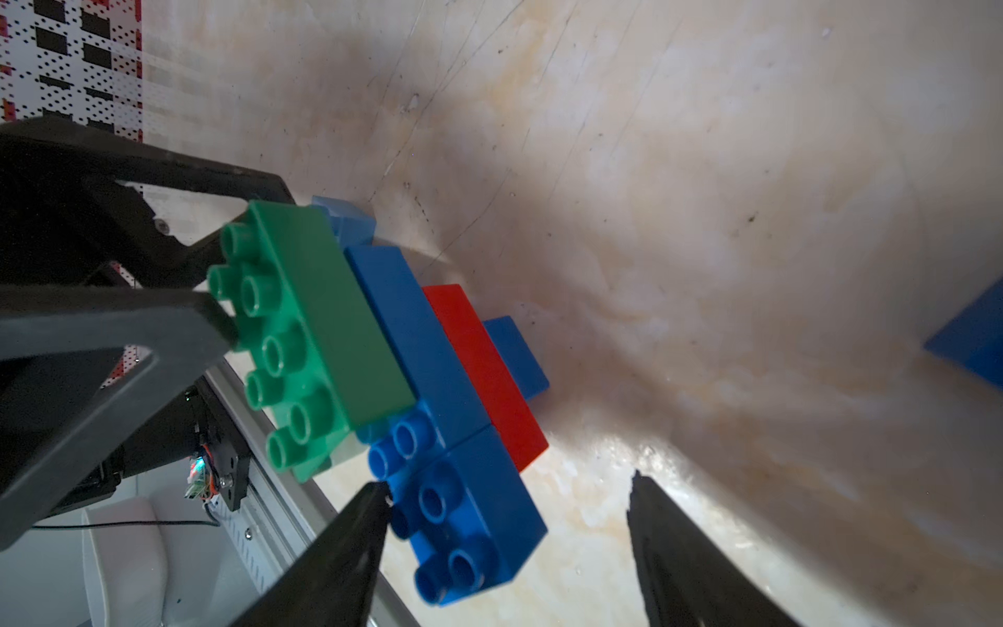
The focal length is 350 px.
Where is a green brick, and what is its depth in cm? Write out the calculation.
Position in the image: (329, 380)
Edge pixels: (238, 219), (346, 437)
Span in pixels = sqrt((346 - 238)**2 + (437 - 219)**2) = 243 px
True span ~ 6.3 cm
Distance = focal length * true span / span in pixels = 350 * 6.3 / 243 = 9.1 cm
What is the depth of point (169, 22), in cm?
36.5
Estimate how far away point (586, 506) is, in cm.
13.5
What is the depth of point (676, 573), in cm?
7.4
